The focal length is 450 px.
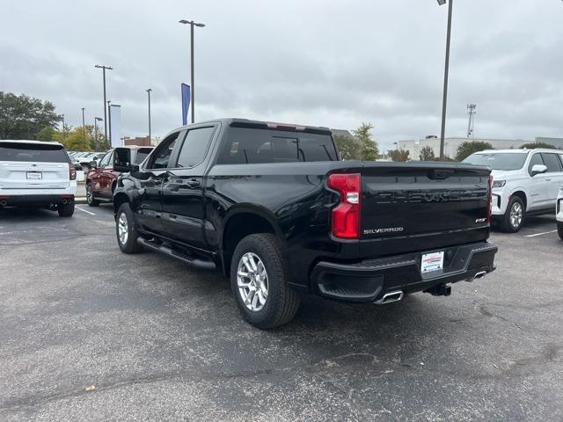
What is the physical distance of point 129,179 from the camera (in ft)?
21.7

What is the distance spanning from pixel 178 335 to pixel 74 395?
3.48ft

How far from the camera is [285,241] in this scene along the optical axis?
3.55m

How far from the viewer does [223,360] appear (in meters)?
3.40

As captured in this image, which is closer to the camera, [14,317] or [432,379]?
[432,379]

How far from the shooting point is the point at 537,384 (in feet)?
10.2

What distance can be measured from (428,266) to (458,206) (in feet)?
2.11

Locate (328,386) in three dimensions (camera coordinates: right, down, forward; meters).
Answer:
(0.32, 1.18, 3.04)

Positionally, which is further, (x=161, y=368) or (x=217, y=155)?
(x=217, y=155)

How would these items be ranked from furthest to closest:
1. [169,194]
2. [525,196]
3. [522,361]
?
[525,196] > [169,194] > [522,361]

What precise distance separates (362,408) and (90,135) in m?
70.6

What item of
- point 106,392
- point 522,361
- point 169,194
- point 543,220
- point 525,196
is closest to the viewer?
point 106,392

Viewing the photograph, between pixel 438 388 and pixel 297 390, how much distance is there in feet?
3.11

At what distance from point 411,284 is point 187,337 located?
1881 mm

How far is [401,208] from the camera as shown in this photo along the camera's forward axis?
11.2 feet

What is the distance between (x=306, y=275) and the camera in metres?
3.41

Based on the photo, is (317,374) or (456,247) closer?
(317,374)

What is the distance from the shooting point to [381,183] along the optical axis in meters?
3.31

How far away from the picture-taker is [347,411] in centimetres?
276

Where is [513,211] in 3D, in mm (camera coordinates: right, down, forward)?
(4876, 9, 9539)

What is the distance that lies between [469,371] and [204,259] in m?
2.78

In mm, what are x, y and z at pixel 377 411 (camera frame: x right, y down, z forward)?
(584, 1219, 2750)

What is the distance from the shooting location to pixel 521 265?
6.66 meters
